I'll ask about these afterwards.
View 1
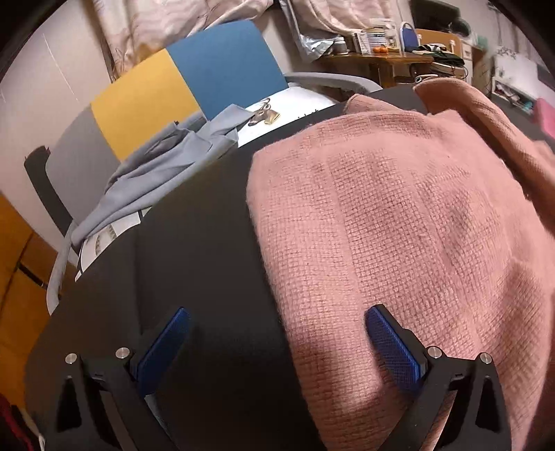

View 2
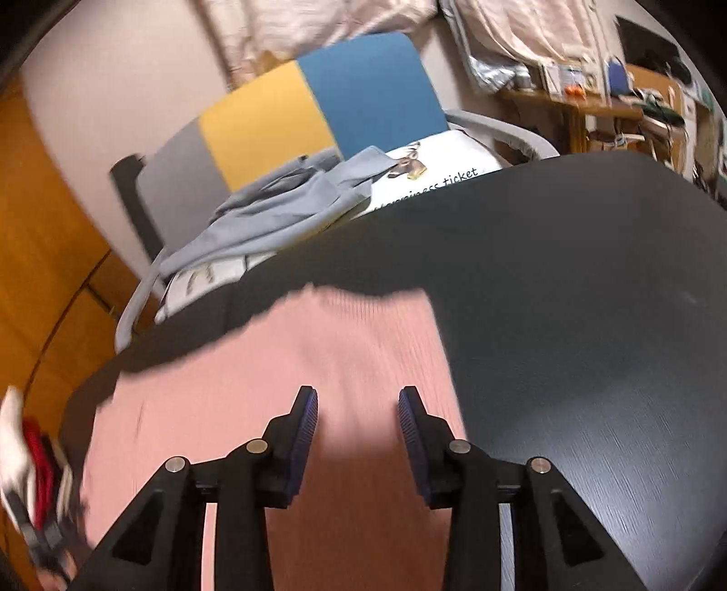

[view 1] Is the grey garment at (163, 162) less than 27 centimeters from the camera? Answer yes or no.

no

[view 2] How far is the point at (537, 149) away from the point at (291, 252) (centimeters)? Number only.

51.3

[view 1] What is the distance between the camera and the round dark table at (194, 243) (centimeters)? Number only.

20.5

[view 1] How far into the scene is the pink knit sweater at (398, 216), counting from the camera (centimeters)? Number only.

11.2

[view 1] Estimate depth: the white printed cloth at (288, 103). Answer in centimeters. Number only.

57.9

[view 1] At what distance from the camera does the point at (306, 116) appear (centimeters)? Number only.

31.2

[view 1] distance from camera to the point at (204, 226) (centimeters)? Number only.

21.6

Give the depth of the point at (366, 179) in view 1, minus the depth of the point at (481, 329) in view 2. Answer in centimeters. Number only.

-7.2

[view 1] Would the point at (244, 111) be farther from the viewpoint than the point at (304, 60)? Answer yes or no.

no

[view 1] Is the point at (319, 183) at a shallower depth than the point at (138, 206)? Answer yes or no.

yes

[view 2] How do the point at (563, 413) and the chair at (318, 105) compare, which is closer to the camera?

point at (563, 413)

